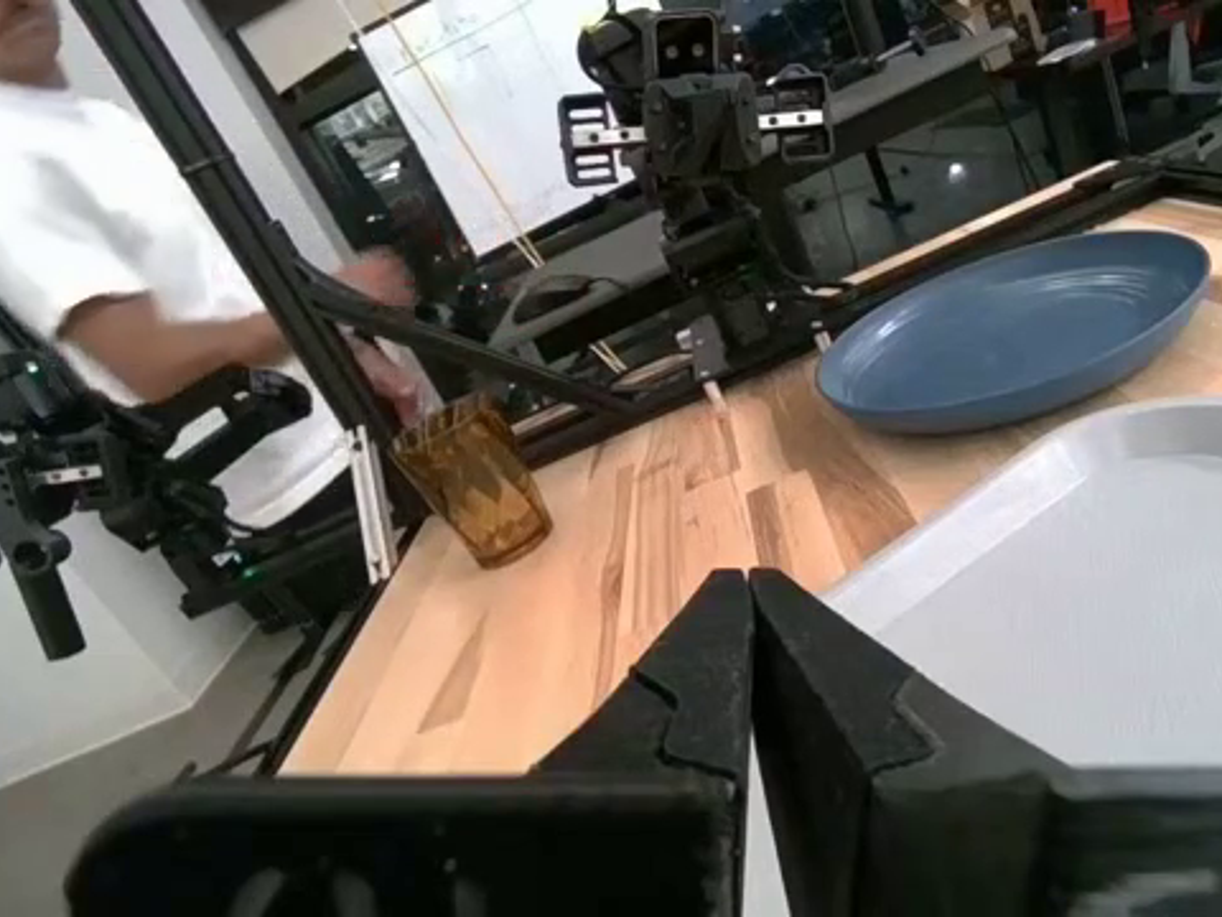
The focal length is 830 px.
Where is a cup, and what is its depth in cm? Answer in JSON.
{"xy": [459, 457], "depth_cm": 60.0}
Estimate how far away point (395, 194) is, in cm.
354.6
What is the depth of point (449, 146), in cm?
307.6
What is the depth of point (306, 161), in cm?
351.5
